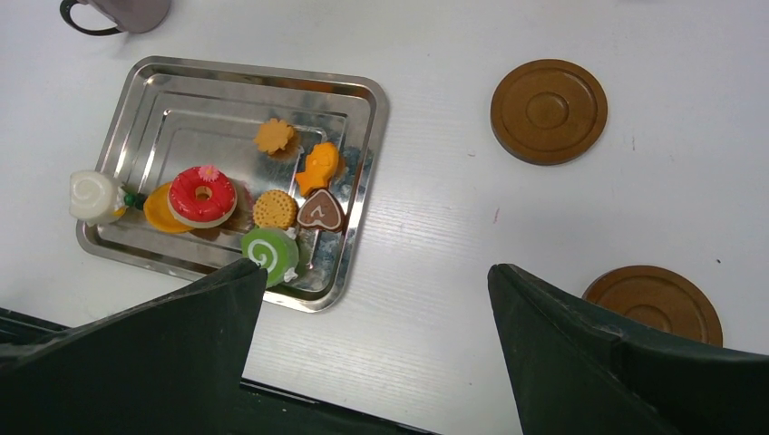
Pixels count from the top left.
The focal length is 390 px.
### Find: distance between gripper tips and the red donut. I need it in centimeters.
33.6 cm

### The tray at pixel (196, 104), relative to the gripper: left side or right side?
left

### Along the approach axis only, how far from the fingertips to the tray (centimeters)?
33.1 cm

